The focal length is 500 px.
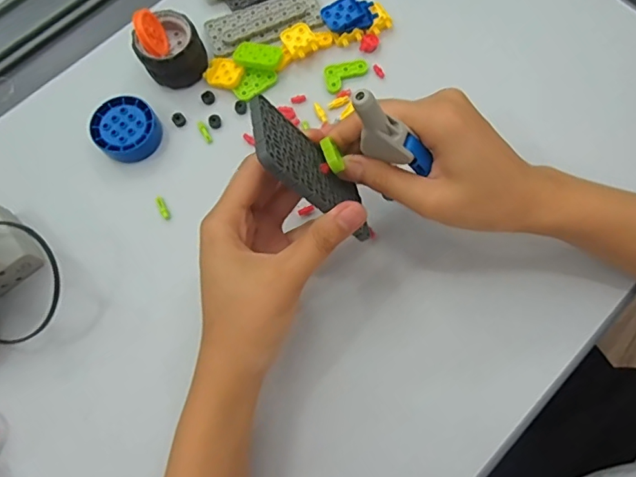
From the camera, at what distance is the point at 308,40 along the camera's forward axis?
1.345 feet

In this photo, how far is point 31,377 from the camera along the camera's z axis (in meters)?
0.360

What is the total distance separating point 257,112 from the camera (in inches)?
9.95

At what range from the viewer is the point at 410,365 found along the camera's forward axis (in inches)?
13.91

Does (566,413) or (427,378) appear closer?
(427,378)

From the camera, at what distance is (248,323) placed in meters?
0.277

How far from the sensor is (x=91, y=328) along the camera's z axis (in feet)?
1.212

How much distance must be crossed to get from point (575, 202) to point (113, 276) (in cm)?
32.3

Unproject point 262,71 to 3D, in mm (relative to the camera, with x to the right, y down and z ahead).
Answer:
(-45, -138, 411)

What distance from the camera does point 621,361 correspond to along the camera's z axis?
929 mm

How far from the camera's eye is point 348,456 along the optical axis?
13.49 inches

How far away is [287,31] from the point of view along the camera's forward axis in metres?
0.417

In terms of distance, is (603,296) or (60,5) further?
(60,5)

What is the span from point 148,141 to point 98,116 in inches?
1.69

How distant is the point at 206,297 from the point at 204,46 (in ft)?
0.784

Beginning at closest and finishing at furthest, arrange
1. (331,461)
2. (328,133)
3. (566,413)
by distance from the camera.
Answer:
(328,133) < (331,461) < (566,413)

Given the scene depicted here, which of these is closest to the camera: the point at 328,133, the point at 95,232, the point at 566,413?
the point at 328,133

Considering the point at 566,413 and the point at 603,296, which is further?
the point at 566,413

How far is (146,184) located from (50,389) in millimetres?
159

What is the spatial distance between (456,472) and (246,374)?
170 millimetres

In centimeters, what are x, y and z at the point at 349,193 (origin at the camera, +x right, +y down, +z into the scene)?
(2.1, -2.8, 31.1)

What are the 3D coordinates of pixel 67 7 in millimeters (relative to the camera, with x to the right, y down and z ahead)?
(-226, -211, 465)
